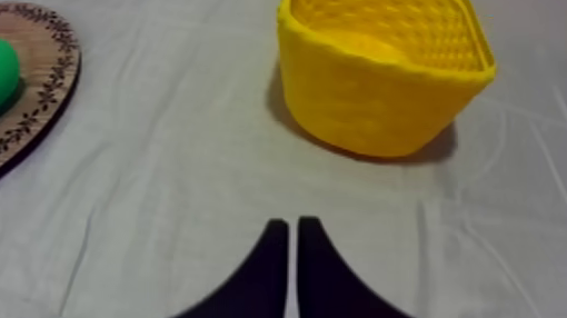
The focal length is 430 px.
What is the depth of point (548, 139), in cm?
45.5
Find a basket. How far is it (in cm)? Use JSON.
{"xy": [387, 61], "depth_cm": 28.5}
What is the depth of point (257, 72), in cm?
41.9
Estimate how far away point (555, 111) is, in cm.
50.1
